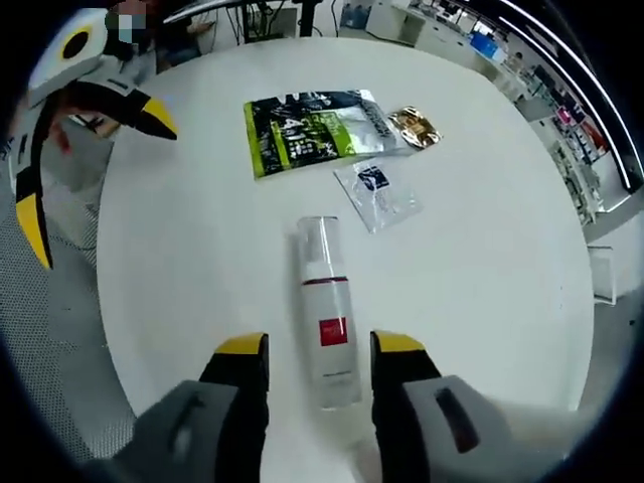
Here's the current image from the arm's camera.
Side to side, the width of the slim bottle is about 0.027 meters.
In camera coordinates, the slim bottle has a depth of 0.109 meters.
